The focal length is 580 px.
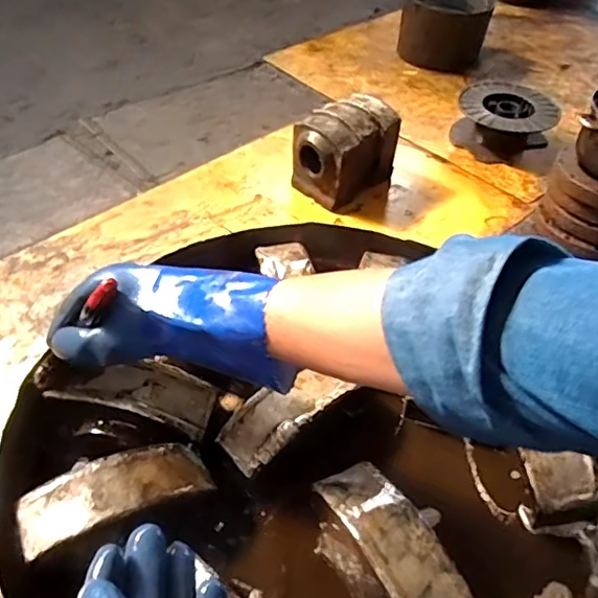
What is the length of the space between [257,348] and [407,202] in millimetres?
1069

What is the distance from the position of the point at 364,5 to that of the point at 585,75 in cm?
81.1

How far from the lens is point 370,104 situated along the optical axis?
4.461 feet

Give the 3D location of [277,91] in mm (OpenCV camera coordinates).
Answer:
(-63, -594, 1724)

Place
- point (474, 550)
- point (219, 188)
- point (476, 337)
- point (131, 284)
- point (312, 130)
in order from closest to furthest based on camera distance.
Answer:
1. point (476, 337)
2. point (131, 284)
3. point (474, 550)
4. point (312, 130)
5. point (219, 188)

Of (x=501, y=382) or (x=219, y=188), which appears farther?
(x=219, y=188)

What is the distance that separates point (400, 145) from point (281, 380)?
4.020ft

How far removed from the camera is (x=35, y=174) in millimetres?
1464

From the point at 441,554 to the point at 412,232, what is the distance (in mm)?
947

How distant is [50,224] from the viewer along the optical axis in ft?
4.448

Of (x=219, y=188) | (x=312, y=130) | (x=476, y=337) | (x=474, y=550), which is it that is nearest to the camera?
(x=476, y=337)

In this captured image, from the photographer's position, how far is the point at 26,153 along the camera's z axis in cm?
150.6

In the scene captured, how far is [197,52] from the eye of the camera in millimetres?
1891

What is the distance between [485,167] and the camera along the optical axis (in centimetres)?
147.5

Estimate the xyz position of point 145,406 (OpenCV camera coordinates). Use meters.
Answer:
(-0.146, 0.102, 0.545)

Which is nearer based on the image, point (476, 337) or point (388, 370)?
point (476, 337)

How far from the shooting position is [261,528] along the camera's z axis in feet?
1.725

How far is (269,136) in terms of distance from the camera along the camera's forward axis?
1.547 m

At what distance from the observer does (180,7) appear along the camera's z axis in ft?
6.843

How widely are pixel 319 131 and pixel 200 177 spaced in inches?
13.19

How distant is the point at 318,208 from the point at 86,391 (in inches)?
36.10

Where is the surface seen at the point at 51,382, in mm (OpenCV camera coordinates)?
(-240, 81, 556)

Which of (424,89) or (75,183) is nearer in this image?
(75,183)
